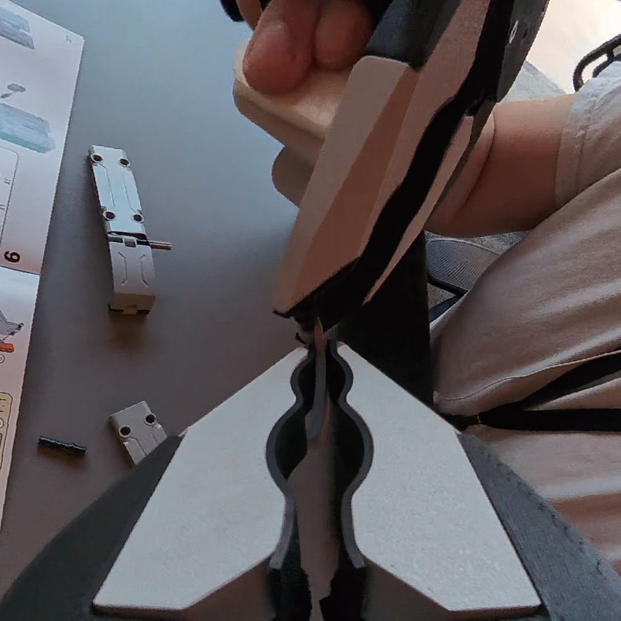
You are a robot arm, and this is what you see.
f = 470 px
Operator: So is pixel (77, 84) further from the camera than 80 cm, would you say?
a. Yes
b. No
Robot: b
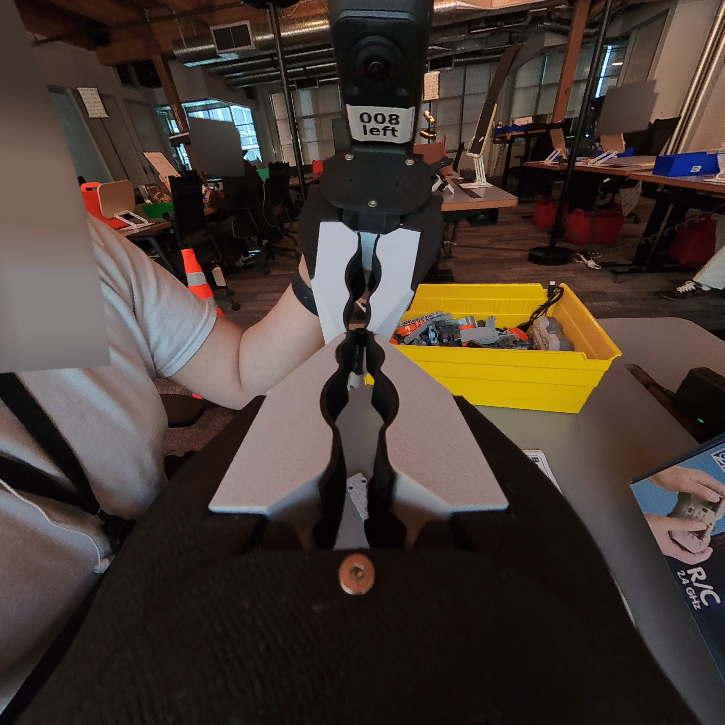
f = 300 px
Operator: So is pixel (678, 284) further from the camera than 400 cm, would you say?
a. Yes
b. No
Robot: b
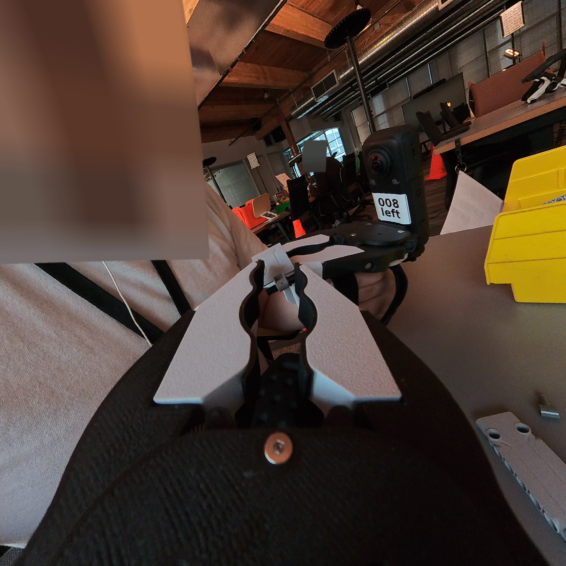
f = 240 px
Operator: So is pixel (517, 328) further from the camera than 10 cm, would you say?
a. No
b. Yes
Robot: b
